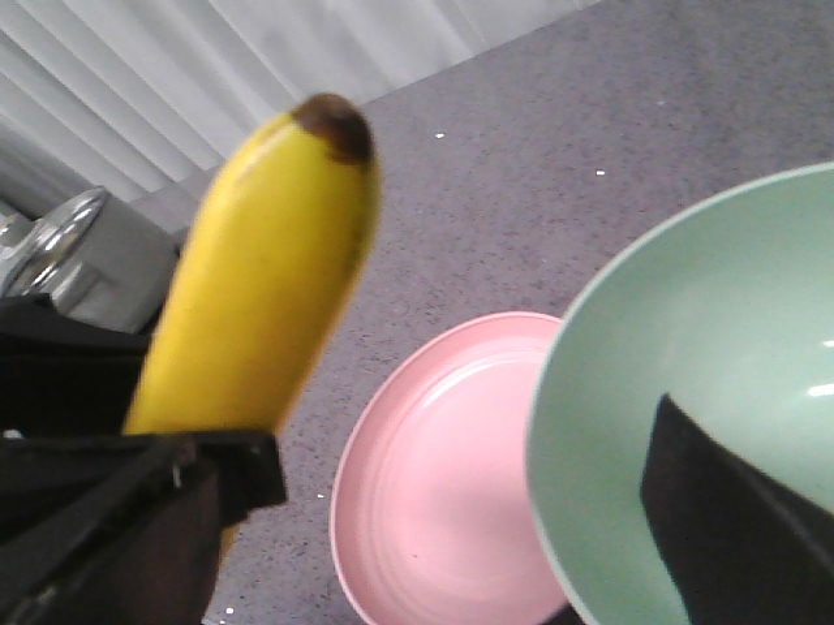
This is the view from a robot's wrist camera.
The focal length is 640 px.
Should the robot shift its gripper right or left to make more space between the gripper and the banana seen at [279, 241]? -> Right
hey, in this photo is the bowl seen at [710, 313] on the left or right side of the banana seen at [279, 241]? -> Right
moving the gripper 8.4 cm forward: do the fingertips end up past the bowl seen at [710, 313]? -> Nope
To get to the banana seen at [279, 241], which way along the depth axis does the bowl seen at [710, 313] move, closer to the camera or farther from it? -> Closer
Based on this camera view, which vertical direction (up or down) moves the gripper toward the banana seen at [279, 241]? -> Up
